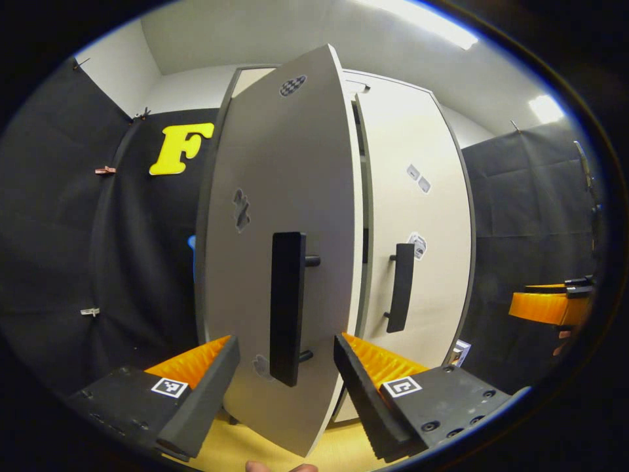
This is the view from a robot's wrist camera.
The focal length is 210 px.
is the point at (125, 189) behind the point at (362, 344) depth-wise
Reply YES or NO.

YES.

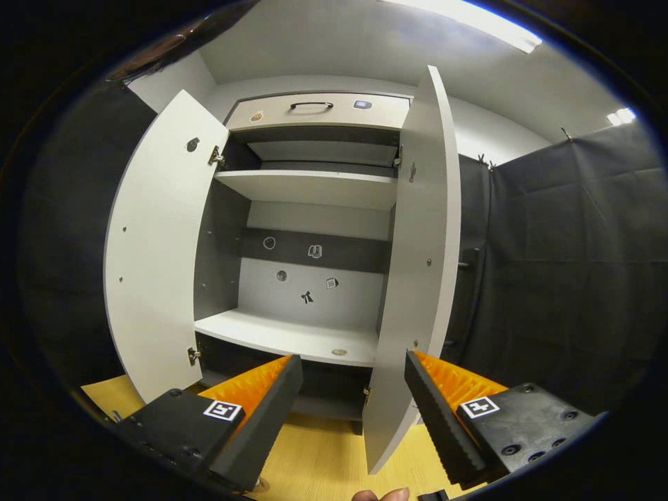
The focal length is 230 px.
is the point at (492, 338) behind the point at (172, 355) depth-wise
Reply YES or NO.

YES.

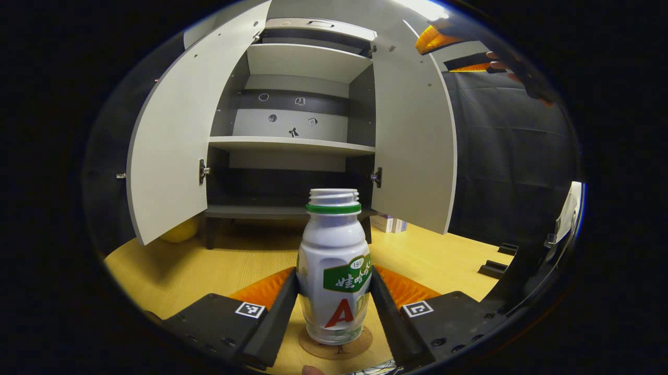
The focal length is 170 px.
is the point at (301, 212) behind the point at (362, 295) depth-wise
Reply YES or NO.

YES.

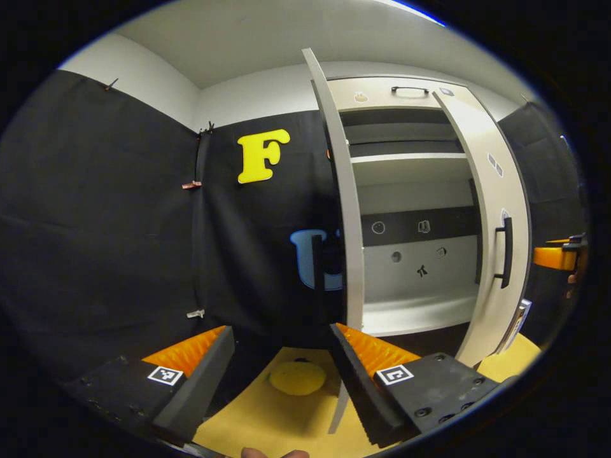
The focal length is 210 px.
is the point at (179, 193) behind the point at (455, 211) depth-wise
Reply YES or NO.

YES.

